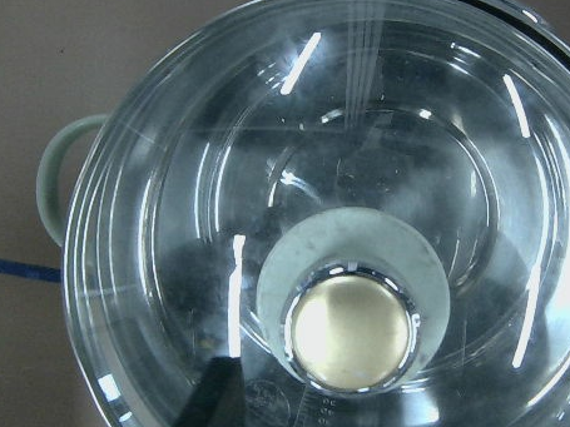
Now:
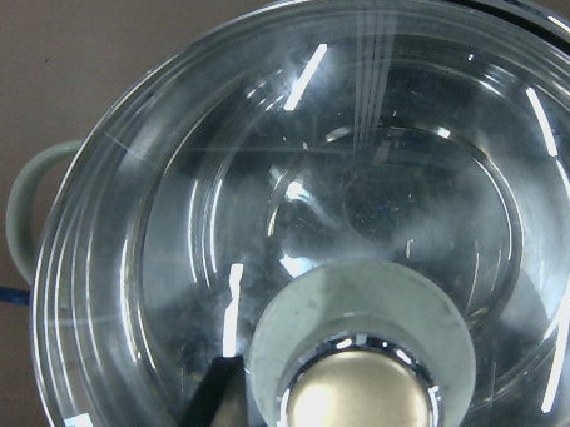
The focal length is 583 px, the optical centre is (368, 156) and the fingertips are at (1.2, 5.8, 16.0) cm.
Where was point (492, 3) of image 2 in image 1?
out of view
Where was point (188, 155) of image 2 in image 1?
[195, 136]
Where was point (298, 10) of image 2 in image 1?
out of view
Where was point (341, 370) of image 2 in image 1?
[335, 291]
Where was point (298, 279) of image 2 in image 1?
[298, 226]
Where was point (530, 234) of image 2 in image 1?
[505, 207]
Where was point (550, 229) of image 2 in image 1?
[523, 203]
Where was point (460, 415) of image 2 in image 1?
[436, 343]
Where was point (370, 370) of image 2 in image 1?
[360, 292]
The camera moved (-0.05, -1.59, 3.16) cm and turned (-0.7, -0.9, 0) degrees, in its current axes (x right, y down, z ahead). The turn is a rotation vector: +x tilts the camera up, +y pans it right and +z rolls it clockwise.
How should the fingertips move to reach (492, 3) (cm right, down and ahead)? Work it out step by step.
Match in image 1: out of view, so can't triangulate
Depth: about 19.4 cm
Right of the camera = (x - centre x) * depth / focal length = (492 - 368) * 19.4 / 583 = 4.1 cm
Down from the camera = (y - centre y) * depth / focal length = (3 - 156) * 19.4 / 583 = -5.1 cm
From the fingertips = (right, down, depth) - fingertips = (4.1, -5.1, 19.4) - (1.2, 5.8, 16.0) = (2.9, -10.9, 3.4) cm
Between the fingers? no
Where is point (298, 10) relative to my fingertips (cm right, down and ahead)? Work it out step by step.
Match in image 1: out of view, so can't triangulate
Depth: about 20.0 cm
Right of the camera = (x - centre x) * depth / focal length = (298 - 368) * 20.0 / 583 = -2.4 cm
Down from the camera = (y - centre y) * depth / focal length = (10 - 156) * 20.0 / 583 = -5.0 cm
From the fingertips = (right, down, depth) - fingertips = (-2.4, -5.0, 20.0) - (1.2, 5.8, 16.0) = (-3.6, -10.8, 4.0) cm
Between the fingers? no
